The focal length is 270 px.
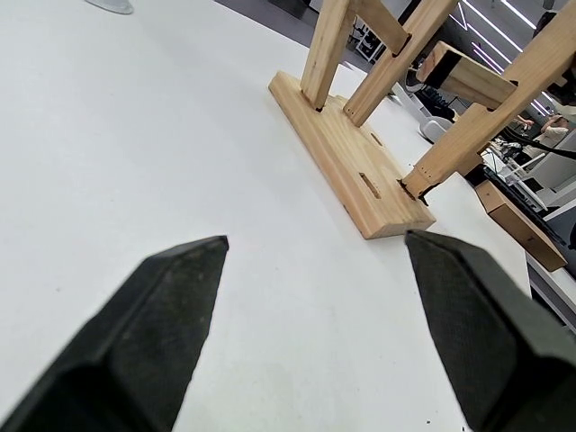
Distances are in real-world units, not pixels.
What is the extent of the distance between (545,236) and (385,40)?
2.119ft

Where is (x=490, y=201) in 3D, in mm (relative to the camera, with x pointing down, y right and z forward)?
(-71, 448, 659)

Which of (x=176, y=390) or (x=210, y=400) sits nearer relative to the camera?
(x=176, y=390)

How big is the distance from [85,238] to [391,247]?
10.62 inches

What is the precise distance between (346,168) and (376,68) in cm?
17.2

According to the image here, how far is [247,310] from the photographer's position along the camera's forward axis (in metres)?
0.153

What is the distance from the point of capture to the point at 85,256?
125 mm

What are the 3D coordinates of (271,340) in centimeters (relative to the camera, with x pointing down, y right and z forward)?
(6.1, -1.8, 15.0)

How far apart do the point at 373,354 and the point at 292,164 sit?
7.87 inches

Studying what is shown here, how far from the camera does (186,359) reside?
0.235 feet

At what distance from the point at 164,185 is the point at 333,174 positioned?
0.169 m

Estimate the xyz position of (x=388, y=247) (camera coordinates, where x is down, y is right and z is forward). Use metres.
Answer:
(0.018, 0.094, 0.303)

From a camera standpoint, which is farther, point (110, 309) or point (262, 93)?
point (262, 93)

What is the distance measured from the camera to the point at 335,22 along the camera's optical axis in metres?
0.279

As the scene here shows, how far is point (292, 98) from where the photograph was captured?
331mm

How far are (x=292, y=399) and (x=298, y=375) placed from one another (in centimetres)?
1.2

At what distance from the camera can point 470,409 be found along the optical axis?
65 mm

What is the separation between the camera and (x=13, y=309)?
0.100 m

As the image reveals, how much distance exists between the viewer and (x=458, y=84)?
0.735 ft

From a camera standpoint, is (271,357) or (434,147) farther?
(434,147)

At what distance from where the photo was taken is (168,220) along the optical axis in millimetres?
162

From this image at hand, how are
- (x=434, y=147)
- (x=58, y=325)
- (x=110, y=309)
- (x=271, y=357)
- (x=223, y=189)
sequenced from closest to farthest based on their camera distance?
(x=110, y=309)
(x=58, y=325)
(x=271, y=357)
(x=223, y=189)
(x=434, y=147)

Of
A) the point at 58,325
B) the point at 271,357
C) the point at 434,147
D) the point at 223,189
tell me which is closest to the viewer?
the point at 58,325
